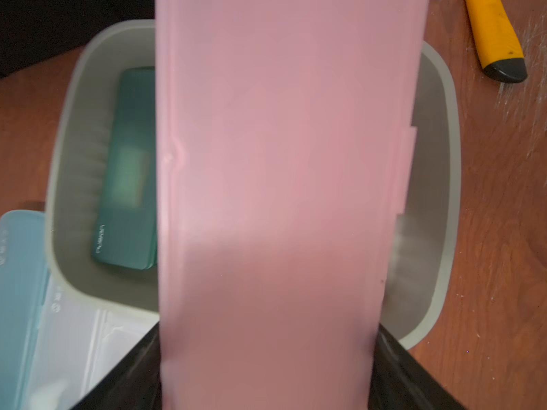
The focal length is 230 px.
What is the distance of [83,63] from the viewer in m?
0.222

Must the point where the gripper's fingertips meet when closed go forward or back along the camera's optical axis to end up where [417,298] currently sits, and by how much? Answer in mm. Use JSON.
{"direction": "forward", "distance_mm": 96}

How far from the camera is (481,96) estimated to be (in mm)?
258

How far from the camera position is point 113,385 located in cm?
6.2

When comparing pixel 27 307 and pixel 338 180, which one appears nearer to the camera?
pixel 338 180

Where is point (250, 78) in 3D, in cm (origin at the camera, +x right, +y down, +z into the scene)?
(-0.7, -3.5, 6.7)

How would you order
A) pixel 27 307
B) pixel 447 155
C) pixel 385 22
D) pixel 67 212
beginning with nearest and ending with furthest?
pixel 385 22 < pixel 447 155 < pixel 67 212 < pixel 27 307

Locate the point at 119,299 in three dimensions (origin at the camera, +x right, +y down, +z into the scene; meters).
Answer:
(-0.140, 0.080, 0.207)

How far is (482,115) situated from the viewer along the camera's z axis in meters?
0.256

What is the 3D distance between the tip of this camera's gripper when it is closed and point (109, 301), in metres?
0.182

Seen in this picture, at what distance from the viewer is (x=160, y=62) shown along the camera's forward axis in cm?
6.6

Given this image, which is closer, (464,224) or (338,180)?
(338,180)

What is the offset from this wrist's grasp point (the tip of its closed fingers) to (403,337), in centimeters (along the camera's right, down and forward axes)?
(10.1, 4.6, 8.5)

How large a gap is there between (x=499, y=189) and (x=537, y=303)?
0.111 metres

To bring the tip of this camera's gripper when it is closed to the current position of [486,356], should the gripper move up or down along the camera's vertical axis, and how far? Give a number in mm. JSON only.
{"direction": "down", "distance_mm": 92}

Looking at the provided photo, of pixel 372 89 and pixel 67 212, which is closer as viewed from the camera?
pixel 372 89

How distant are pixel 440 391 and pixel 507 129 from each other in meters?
0.306

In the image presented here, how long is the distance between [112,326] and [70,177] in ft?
0.504

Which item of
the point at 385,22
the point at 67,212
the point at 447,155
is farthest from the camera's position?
the point at 67,212

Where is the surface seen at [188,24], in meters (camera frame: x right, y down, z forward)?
(-0.024, -0.048, 0.064)

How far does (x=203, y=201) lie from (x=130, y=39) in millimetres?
258

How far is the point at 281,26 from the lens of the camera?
66 millimetres

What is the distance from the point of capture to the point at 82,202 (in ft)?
0.791

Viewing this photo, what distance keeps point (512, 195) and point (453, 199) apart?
0.128 metres

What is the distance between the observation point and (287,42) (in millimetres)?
67

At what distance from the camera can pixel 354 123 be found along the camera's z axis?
0.238ft
